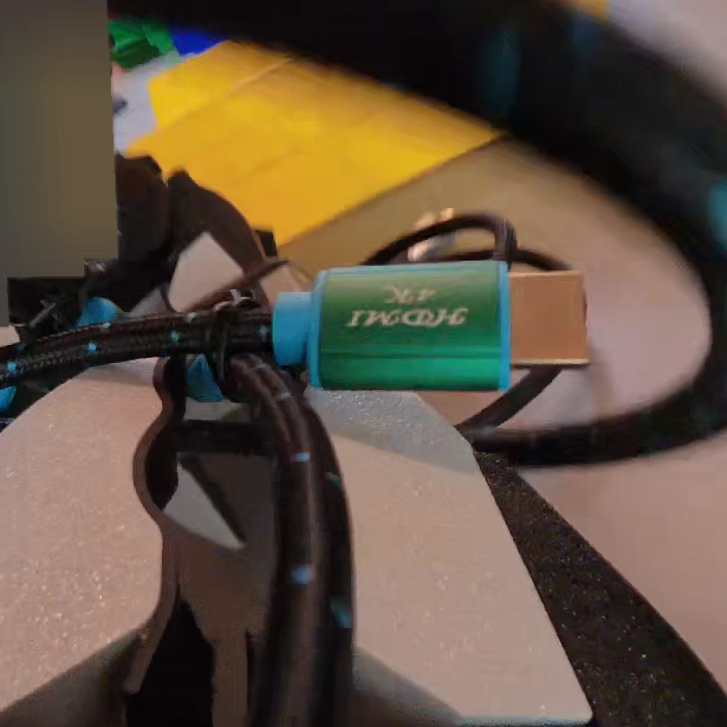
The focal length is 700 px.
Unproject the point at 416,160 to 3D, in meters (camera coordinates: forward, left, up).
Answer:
(0.441, -0.024, 0.122)

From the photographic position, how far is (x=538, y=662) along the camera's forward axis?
7.2 centimetres

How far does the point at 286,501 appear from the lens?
0.081 meters

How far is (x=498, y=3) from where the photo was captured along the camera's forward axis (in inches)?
2.77

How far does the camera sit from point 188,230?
9.63 inches

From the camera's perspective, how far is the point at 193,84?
56.7cm

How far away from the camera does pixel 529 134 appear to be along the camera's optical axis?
75 mm

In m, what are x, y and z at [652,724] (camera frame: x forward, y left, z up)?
(0.069, -0.025, -0.033)

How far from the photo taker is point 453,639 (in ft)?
0.239

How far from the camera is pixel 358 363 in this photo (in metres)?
0.101

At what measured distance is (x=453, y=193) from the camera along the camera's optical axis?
41.0 centimetres

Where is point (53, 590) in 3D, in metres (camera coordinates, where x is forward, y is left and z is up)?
(0.069, 0.034, -0.025)

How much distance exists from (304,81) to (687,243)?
1.147 feet
